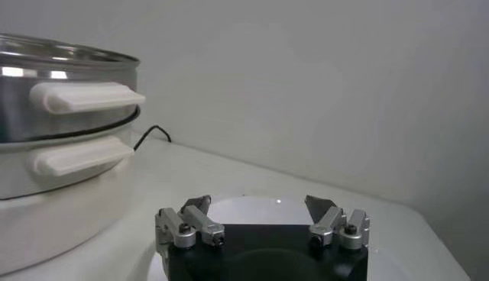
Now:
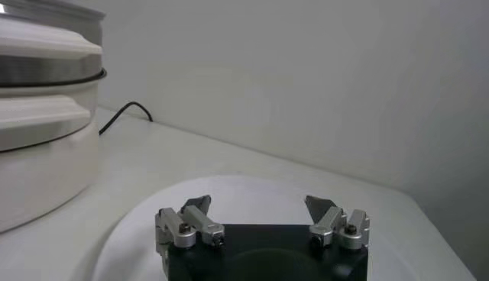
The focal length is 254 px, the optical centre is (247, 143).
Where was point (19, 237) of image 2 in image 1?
[75, 257]
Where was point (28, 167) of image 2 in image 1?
[83, 198]
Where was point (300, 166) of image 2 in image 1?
[312, 182]
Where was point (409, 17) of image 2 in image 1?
[410, 44]
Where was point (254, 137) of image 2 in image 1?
[267, 156]
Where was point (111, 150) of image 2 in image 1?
[138, 172]
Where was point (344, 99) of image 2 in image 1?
[352, 119]
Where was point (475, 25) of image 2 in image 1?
[472, 50]
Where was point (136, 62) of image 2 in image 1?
[156, 89]
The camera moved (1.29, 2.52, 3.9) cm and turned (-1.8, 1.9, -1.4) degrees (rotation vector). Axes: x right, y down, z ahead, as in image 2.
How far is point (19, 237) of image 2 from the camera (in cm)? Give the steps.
Same point in image 1: (75, 257)
Lens distortion: small
Without the rotation = (75, 257) rotated by (1.8, -1.9, 1.4) degrees = (62, 246)
Disparity in x = 62 − 19 = 43 px
Pixels from centre = 62 − 247 = -185 px
Depth = (focal length × move right − pixels from centre × move ahead) / disparity = (254 × 1.29 − (-185) × 3.9) / 43 = (327.66 − (-721.5)) / 43 = 1049.16 / 43 = 24.4 cm
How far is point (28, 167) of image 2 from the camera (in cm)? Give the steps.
Same point in image 1: (83, 198)
Lens distortion: small
Without the rotation = (83, 198) rotated by (1.8, -1.9, 1.4) degrees = (71, 187)
Disparity in x = 71 − 28 = 43 px
Pixels from centre = 71 − 247 = -176 px
Depth = (focal length × move right − pixels from centre × move ahead) / disparity = (254 × 1.29 − (-176) × 3.9) / 43 = (327.66 − (-686.4)) / 43 = 1014.06 / 43 = 23.6 cm
